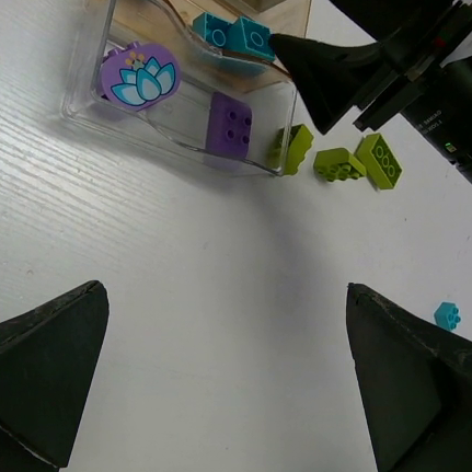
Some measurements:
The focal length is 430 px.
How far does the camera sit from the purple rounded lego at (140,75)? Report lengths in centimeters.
roughly 29.9 cm

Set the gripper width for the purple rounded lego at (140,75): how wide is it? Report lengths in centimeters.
roughly 4.1 cm

